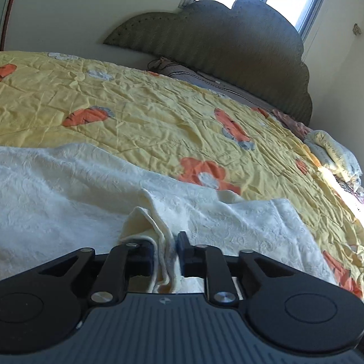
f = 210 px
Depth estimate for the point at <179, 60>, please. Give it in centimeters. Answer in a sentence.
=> The point at <179, 60> is at a depth of 125.7 centimetres.
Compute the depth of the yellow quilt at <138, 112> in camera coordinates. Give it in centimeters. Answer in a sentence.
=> Relative to the camera, the yellow quilt at <138, 112> sits at a depth of 35.1 centimetres.
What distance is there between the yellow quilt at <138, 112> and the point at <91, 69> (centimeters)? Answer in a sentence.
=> The yellow quilt at <138, 112> and the point at <91, 69> sit about 25.6 centimetres from each other.
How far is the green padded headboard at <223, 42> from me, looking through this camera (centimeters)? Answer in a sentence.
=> Seen from the camera, the green padded headboard at <223, 42> lies at a depth of 121.8 centimetres.
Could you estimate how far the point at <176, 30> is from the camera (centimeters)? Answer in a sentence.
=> The image puts the point at <176, 30> at a depth of 109.8 centimetres.
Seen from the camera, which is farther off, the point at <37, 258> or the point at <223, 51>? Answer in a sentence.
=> In terms of distance to the camera, between the point at <37, 258> and the point at <223, 51> the larger belongs to the point at <223, 51>.
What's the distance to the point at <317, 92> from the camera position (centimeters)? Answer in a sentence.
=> Judging by eye, the point at <317, 92> is 175.1 centimetres from the camera.
